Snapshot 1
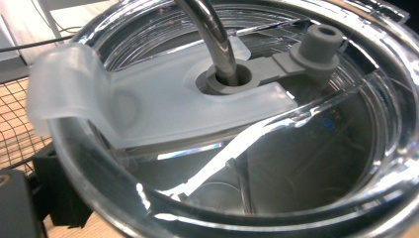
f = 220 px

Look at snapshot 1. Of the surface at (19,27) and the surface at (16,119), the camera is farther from the surface at (19,27).
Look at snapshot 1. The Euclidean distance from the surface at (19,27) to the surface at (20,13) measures 0.14 meters.
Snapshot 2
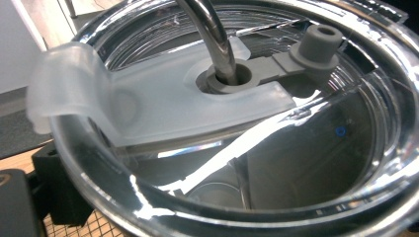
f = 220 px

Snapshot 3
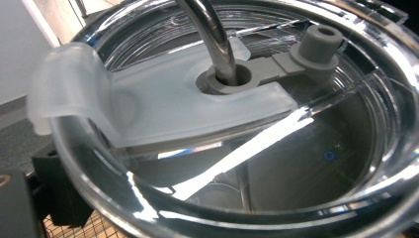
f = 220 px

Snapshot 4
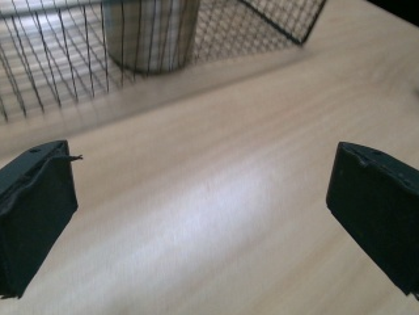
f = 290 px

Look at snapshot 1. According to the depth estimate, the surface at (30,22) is 1.82 meters from the camera.
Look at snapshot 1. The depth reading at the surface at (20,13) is 1.83 meters.
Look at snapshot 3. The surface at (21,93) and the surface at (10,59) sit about 0.24 meters from each other.
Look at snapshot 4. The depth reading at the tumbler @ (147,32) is 0.24 meters.
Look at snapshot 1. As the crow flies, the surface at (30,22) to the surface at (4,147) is 2.14 meters.
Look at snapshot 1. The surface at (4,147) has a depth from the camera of 0.31 meters.
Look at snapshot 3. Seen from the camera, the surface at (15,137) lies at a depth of 1.36 meters.
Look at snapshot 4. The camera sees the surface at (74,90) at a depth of 0.24 meters.
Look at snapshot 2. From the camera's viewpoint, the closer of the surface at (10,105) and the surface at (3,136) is the surface at (3,136).
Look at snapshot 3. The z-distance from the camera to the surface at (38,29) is 1.40 meters.
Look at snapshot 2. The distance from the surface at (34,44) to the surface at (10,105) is 0.45 meters.
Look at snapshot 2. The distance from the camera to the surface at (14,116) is 1.40 meters.
